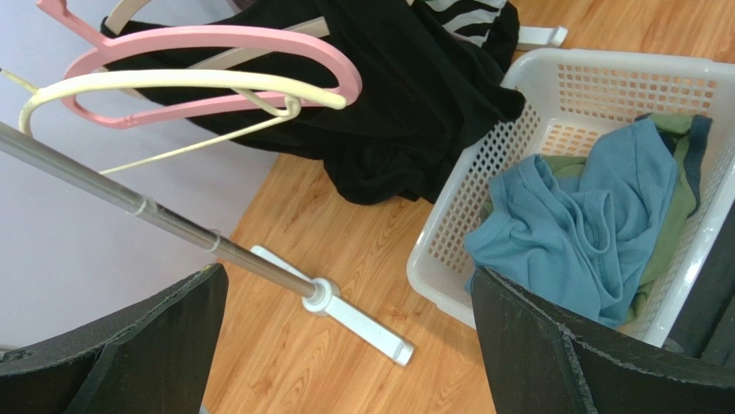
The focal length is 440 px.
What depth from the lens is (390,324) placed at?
2.088 feet

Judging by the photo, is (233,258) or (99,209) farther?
(99,209)

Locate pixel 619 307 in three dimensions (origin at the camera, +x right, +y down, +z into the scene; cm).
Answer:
(25.1, 10.1, 43.9)

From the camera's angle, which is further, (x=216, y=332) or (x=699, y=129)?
(x=699, y=129)

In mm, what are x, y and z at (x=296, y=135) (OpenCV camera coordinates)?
(-115, -114, 705)

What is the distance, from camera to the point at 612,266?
1.417ft

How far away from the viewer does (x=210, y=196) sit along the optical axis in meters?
0.827

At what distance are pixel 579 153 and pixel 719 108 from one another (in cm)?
15.2

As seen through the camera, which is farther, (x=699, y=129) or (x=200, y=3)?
(x=200, y=3)

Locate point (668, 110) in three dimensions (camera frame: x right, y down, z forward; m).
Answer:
(0.348, -0.111, 0.520)

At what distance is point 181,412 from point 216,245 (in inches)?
16.39

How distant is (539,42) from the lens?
67.5cm

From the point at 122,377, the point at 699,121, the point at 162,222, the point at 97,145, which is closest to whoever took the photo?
the point at 122,377

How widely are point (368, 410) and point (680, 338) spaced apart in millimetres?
386

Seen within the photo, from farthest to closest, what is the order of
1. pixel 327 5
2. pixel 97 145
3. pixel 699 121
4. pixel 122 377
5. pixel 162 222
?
pixel 97 145, pixel 699 121, pixel 162 222, pixel 327 5, pixel 122 377

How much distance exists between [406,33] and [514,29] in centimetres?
32.1

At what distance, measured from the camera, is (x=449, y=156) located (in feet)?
2.086

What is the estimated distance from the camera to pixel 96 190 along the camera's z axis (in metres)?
0.386

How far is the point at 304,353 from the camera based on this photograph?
68.9 centimetres

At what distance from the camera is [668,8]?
2.029 ft

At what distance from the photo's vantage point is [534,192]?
479mm

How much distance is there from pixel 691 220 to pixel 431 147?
0.316 meters

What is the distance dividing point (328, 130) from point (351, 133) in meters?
0.042
